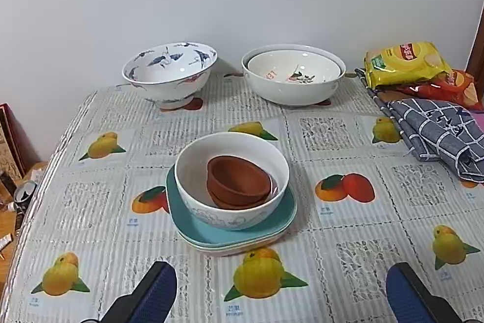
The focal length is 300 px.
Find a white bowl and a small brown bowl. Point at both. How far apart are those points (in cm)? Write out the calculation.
White bowl: pixel (225, 143), depth: about 35.4 cm
Small brown bowl: pixel (246, 181), depth: about 34.0 cm
Offset across the image: about 5.3 cm
Depth offset = 35.4 - 34.0 = 1.4 cm
Straight-line distance = sqrt(offset across the image^2 + depth offset^2) = sqrt(5.3^2 + 1.4^2) = 5.5 cm
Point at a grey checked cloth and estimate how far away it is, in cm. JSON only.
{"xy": [437, 130], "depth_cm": 42.2}
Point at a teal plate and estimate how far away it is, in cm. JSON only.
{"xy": [192, 228], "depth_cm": 31.8}
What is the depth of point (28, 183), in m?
0.41
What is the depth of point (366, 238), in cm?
35.5
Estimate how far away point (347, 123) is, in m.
0.51
